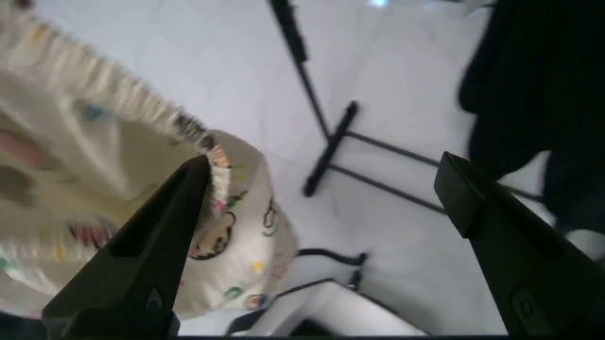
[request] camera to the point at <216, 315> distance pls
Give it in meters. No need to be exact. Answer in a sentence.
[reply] The point at <216, 315> lies at roughly 1.00 meters from the camera.
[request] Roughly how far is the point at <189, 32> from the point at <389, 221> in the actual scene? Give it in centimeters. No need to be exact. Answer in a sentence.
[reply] The segment joining the point at <189, 32> and the point at <389, 221> has a length of 143 centimeters.
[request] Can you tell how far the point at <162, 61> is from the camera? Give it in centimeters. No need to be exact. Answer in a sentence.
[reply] The point at <162, 61> lies at roughly 162 centimeters from the camera.
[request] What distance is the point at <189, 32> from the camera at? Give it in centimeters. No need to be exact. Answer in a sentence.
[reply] The point at <189, 32> lies at roughly 165 centimeters from the camera.
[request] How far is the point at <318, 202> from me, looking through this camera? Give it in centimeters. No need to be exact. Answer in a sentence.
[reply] The camera sees the point at <318, 202> at a depth of 108 centimeters.
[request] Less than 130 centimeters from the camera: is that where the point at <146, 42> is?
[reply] No.
